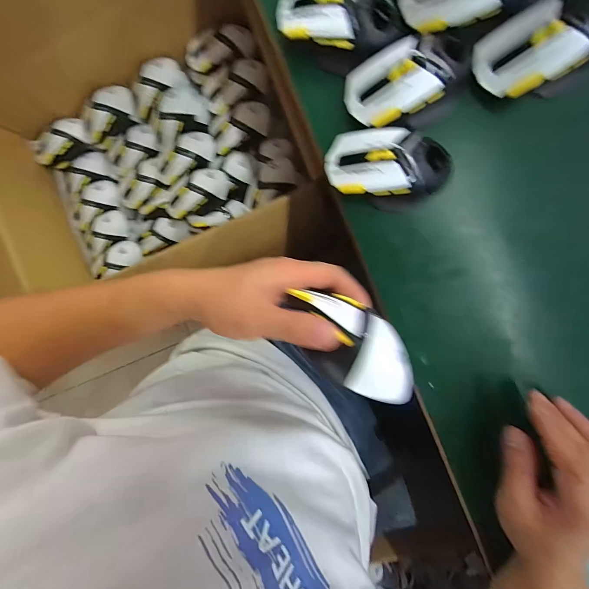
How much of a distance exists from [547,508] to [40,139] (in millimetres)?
924

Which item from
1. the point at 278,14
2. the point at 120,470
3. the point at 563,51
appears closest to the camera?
the point at 120,470

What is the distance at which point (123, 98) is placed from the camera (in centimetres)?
60.9

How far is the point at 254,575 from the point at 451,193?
75.2cm

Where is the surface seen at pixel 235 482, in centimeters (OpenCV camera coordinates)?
(-4.4, 13.9, 24.2)

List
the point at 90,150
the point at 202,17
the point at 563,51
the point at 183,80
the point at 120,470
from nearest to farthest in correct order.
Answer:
the point at 120,470 → the point at 563,51 → the point at 202,17 → the point at 183,80 → the point at 90,150

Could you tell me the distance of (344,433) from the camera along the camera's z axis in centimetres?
40.8

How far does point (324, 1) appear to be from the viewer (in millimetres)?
304

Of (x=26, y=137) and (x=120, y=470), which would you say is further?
(x=26, y=137)

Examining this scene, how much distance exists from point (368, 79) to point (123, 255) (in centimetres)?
53.1

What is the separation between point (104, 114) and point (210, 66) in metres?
0.21

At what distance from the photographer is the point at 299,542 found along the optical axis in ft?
0.84

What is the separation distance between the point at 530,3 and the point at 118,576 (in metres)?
0.49

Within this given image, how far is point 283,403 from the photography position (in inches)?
14.21

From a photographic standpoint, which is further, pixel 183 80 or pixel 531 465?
pixel 183 80

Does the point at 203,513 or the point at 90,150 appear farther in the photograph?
the point at 90,150

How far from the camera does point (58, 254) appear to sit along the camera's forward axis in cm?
63.5

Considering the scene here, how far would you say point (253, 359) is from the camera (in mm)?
421

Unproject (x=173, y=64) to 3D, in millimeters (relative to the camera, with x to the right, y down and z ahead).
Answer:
(-216, -412, 585)

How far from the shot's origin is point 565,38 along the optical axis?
0.886ft

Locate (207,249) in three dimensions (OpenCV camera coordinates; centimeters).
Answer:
(-13.4, -6.9, 50.2)

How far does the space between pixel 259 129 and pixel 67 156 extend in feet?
1.31

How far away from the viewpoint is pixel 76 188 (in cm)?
66.7
